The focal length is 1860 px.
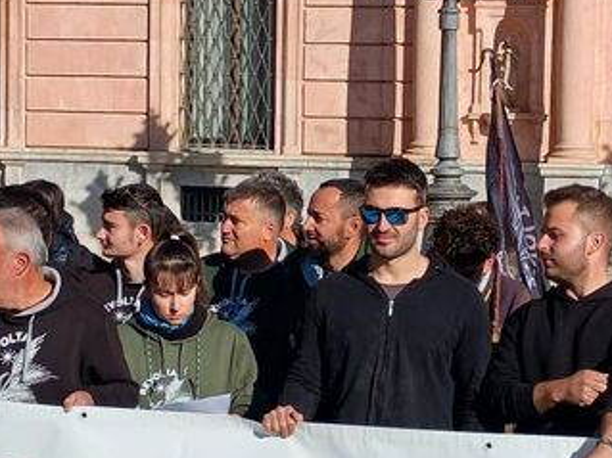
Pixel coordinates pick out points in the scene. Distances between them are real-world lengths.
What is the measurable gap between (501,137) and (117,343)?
135 inches

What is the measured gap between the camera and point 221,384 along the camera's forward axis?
6172 millimetres

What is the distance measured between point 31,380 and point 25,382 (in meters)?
0.02

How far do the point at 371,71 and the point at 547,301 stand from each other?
16886mm

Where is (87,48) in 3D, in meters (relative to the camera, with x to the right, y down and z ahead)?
(-2.70, -2.22, 23.21)

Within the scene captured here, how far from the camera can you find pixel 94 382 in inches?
228

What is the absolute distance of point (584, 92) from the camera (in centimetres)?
2148

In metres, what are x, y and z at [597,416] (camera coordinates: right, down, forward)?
(0.85, 0.55, 5.39)

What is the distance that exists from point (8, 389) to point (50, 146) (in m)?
17.9

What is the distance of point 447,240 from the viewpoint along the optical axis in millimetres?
7436

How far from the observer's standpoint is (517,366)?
554 cm

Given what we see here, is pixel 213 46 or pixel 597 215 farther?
pixel 213 46

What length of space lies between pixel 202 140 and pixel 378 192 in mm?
17387

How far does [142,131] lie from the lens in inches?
908

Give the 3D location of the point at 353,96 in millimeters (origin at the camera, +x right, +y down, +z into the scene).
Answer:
(576, -1578, 22439)

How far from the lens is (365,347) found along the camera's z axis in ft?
18.8

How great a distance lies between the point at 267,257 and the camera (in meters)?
7.44

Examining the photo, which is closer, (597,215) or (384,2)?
(597,215)

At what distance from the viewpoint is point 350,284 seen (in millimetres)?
5864

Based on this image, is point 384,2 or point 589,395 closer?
point 589,395

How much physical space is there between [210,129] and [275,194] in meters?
15.8
